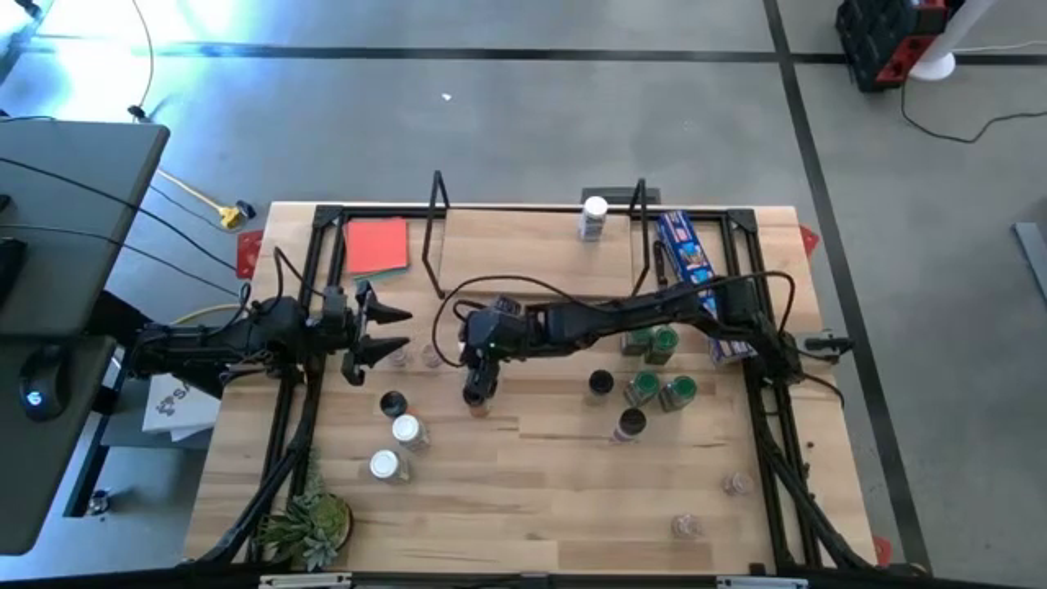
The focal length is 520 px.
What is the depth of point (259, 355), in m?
0.856
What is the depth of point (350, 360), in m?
0.805
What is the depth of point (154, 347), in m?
0.859
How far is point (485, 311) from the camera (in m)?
0.785
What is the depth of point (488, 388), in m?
0.875
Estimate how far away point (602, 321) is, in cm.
74.5
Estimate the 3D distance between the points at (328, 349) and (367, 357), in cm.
7.8
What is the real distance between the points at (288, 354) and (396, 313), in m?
0.212
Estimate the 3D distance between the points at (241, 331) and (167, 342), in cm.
12.2
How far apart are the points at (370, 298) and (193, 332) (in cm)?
29.8
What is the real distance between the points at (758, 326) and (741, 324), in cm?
2.1
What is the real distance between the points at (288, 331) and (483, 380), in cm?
31.4
